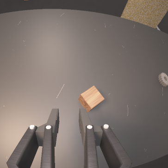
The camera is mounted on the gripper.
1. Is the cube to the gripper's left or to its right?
right
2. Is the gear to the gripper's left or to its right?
right
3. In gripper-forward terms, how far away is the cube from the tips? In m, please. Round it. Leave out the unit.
0.07
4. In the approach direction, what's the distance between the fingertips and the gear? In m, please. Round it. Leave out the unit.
0.15
